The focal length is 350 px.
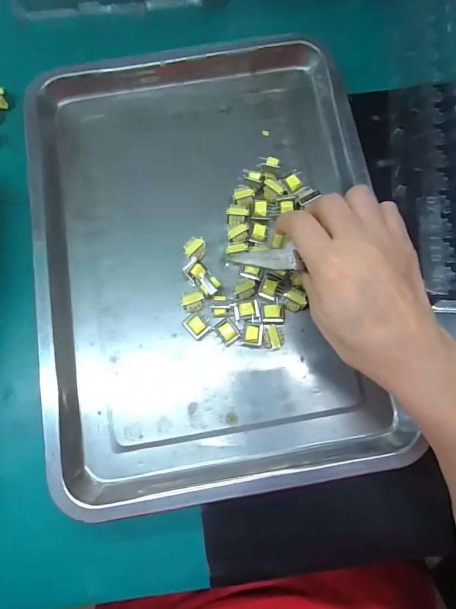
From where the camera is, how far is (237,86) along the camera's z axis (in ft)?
1.116

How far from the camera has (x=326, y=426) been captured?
0.290m

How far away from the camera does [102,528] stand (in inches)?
11.14

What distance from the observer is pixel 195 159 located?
34.4 cm

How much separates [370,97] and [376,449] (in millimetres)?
320

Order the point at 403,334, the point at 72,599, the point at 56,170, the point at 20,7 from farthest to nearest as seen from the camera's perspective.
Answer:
the point at 20,7
the point at 56,170
the point at 72,599
the point at 403,334

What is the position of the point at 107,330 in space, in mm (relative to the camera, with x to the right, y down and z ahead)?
(-102, 22, 300)

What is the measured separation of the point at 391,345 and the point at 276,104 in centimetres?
25.5

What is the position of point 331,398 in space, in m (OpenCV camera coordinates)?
(0.084, 0.076, 0.288)

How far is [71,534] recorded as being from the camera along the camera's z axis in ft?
0.920

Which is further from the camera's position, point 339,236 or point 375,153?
point 375,153

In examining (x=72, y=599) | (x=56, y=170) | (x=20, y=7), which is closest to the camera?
(x=72, y=599)

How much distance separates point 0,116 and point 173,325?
0.262 meters

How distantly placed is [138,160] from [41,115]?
9.2cm

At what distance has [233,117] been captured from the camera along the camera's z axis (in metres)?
0.340

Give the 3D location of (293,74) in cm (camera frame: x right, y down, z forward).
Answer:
(6.4, -22.4, 34.7)

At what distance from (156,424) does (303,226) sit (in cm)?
19.0

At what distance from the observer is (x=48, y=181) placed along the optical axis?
1.014 ft

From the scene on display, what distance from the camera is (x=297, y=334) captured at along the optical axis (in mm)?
299

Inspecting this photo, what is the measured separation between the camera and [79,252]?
31.1 cm

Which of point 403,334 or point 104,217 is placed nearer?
point 403,334

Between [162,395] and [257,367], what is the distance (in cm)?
8.2
